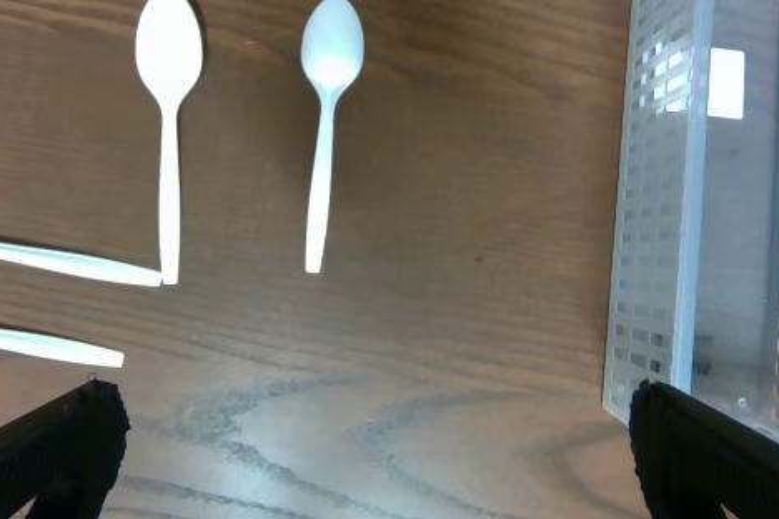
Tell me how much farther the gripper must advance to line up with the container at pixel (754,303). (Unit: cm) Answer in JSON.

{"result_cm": 21.2}

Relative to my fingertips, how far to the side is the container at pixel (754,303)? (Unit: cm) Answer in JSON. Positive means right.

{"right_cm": 24.3}

